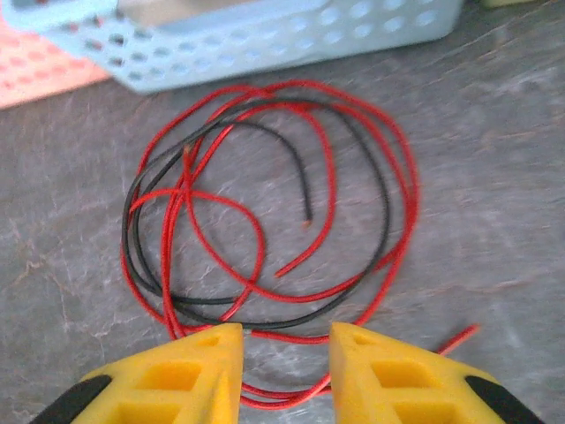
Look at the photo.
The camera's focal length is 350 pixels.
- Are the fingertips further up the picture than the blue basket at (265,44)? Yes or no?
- No.
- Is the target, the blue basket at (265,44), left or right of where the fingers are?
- Confirmed: left.
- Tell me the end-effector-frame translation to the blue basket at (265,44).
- Move 1.1 cm to the left, 7.1 cm up and 12.5 cm forward.
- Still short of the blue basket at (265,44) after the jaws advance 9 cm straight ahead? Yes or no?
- yes
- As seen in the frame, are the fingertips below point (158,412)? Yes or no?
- No.
